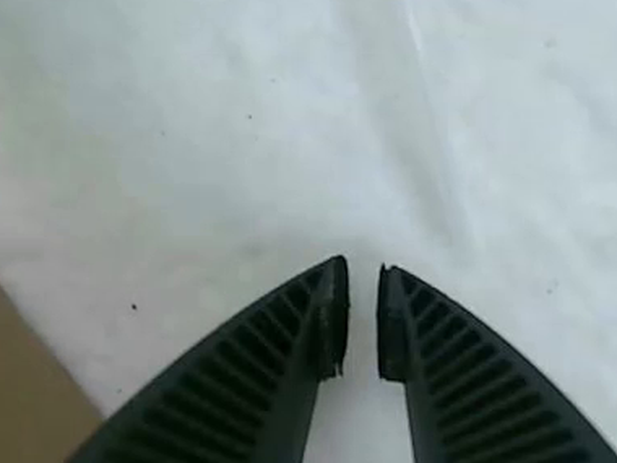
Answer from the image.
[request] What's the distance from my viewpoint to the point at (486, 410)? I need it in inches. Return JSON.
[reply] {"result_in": 3.8}
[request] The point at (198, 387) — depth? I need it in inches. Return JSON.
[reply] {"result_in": 4.1}
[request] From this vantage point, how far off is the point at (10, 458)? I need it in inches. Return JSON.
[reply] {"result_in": 5.2}
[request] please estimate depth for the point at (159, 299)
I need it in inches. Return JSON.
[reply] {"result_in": 5.9}
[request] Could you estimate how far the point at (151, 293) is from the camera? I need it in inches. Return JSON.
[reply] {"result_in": 5.9}
